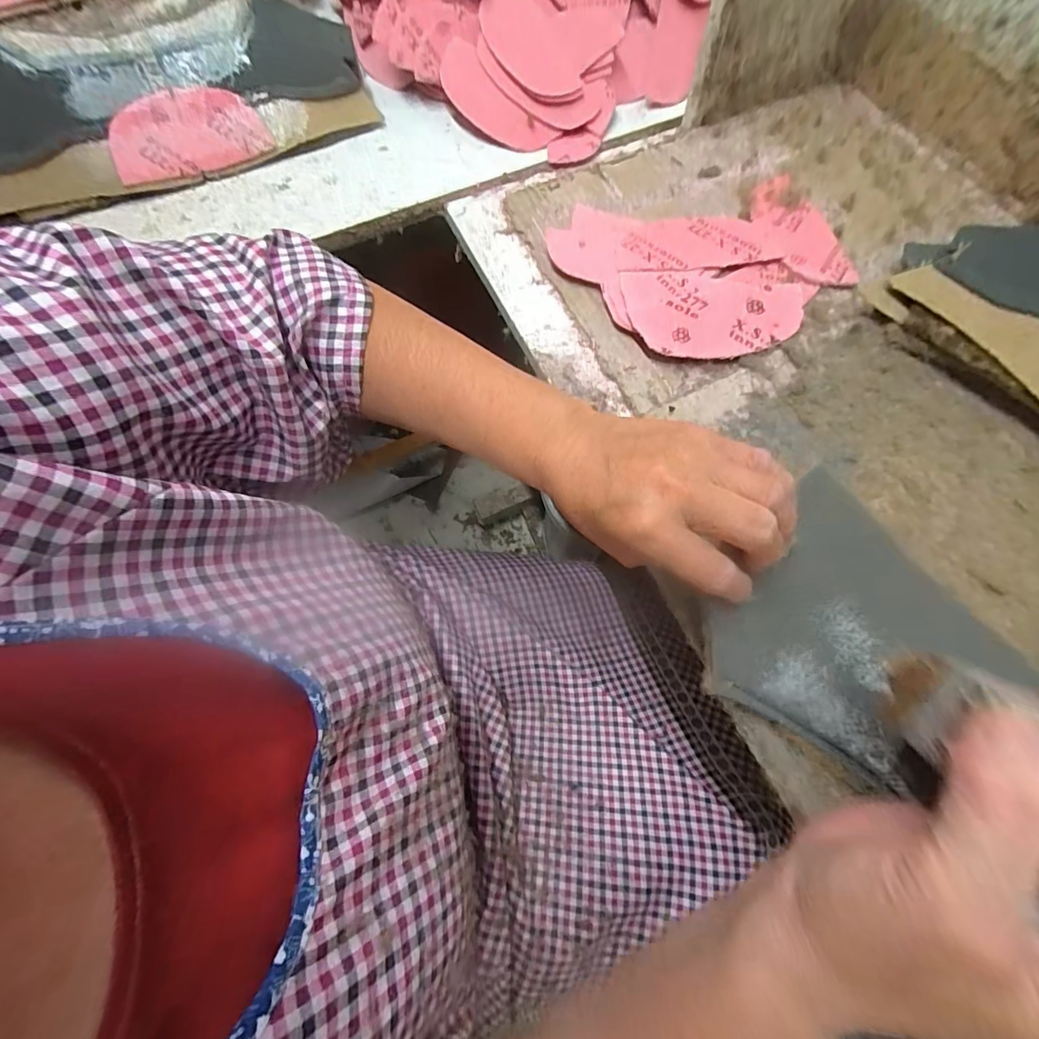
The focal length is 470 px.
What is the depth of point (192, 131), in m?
0.422
